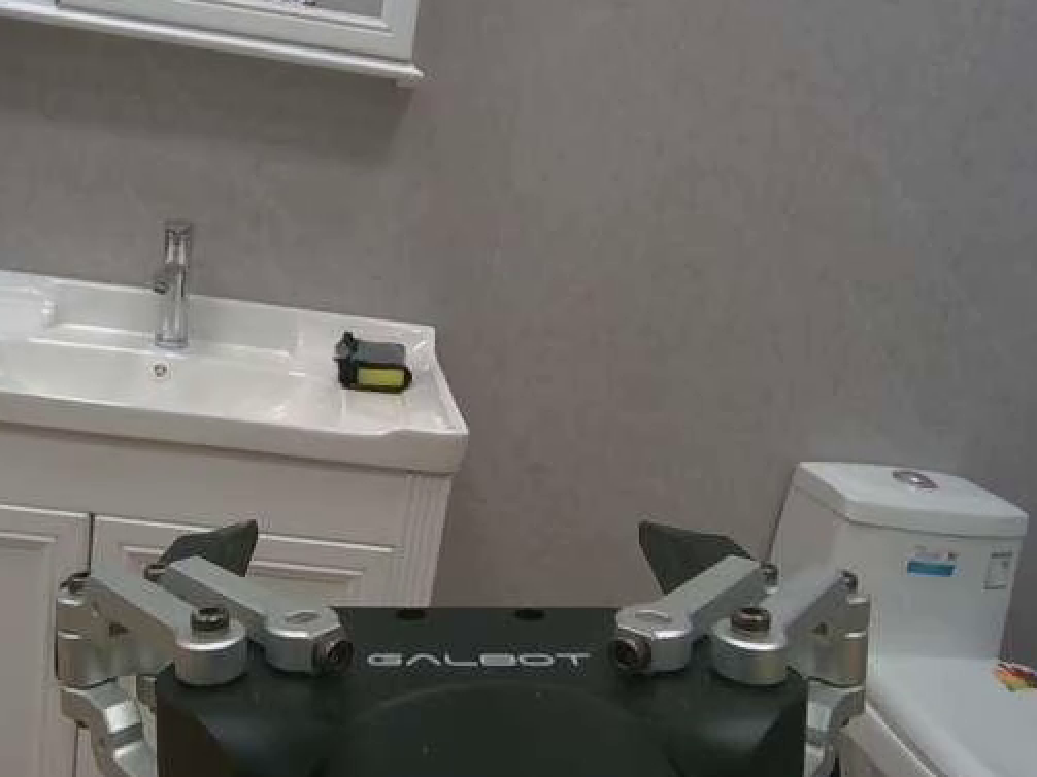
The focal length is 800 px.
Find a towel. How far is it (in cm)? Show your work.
Position in the image: (374, 365)
Edge pixels: (335, 360), (409, 367)
Apparent size = sqrt((409 - 335)^2 + (367 - 360)^2) = 74 px
True size ≈ 10.2 cm
Depth = focal length * true size / apparent size = 800 * 10.2 / 74 = 110.3 cm
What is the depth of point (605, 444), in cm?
133.8
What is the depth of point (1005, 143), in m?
1.270
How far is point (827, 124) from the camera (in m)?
1.245
